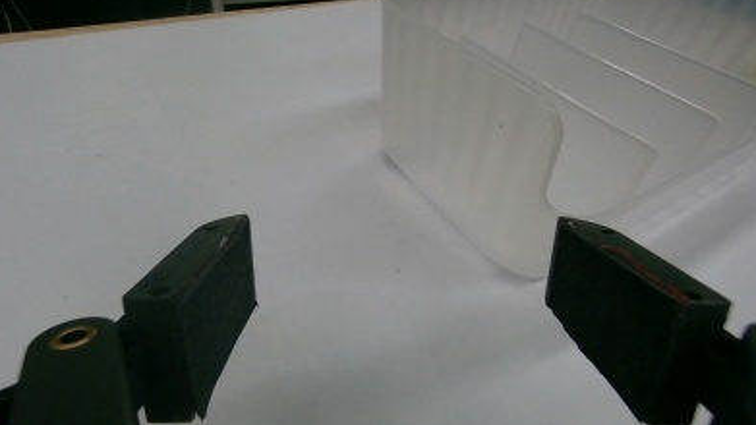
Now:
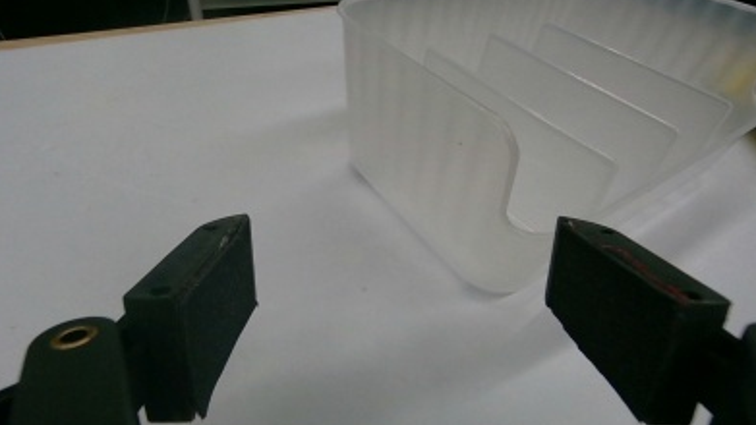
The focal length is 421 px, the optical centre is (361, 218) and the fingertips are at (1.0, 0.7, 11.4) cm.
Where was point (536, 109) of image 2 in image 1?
[571, 94]
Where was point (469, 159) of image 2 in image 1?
[509, 142]
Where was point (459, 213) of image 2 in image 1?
[495, 196]
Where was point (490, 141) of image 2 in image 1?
[533, 123]
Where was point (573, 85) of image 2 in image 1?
[609, 73]
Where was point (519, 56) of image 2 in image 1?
[553, 44]
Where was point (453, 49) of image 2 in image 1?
[487, 36]
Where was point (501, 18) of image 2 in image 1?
[535, 6]
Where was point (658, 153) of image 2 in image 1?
[698, 140]
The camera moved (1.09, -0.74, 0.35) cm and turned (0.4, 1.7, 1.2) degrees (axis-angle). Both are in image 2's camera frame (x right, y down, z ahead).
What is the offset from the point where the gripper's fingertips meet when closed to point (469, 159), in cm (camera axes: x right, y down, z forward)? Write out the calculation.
Same point in image 1: (509, 142)
Lens distortion: small
Without the rotation = (509, 142) rotated by (-0.4, -1.7, -1.2) degrees = (493, 143)
Shift in x = 493 − 469 = 24 px
Pixels from centre = 493 − 361 = 132 px
Depth = (focal length × move right − pixels from centre × move ahead) ÷ shift = (421 × 1.09 − 132 × 0.35) ÷ 24 = (458.89 − 46.2) ÷ 24 = 412.69 ÷ 24 = 17.2 cm
Right of the camera = (x − centre x) × depth ÷ focal length = (469 − 361) × 17.2 ÷ 421 = 4.4 cm
Down from the camera = (y − centre y) × depth ÷ focal length = (159 − 218) × 17.2 ÷ 421 = -2.4 cm
From the fingertips = (right, down, depth) − fingertips = (4.4, -2.4, 17.2) − (1.0, 0.7, 11.4) = (3.4, -3.1, 5.8) cm
Between the fingers? no
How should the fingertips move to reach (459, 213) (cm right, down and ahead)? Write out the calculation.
Same point in image 1: (495, 196)
Lens distortion: small
Without the rotation = (495, 196) rotated by (-0.4, -1.7, -1.2) degrees = (481, 196)
Shift in x = 481 − 459 = 22 px
Pixels from centre = 481 − 361 = 120 px
Depth = (focal length × move right − pixels from centre × move ahead) ÷ shift = (421 × 1.09 − 120 × 0.35) ÷ 22 = (458.89 − 42) ÷ 22 = 416.89 ÷ 22 = 18.9 cm
Right of the camera = (x − centre x) × depth ÷ focal length = (459 − 361) × 18.9 ÷ 421 = 4.4 cm
Down from the camera = (y − centre y) × depth ÷ focal length = (213 − 218) × 18.9 ÷ 421 = -0.2 cm
From the fingertips = (right, down, depth) − fingertips = (4.4, -0.2, 18.9) − (1.0, 0.7, 11.4) = (3.4, -0.9, 7.5) cm
Between the fingers? no
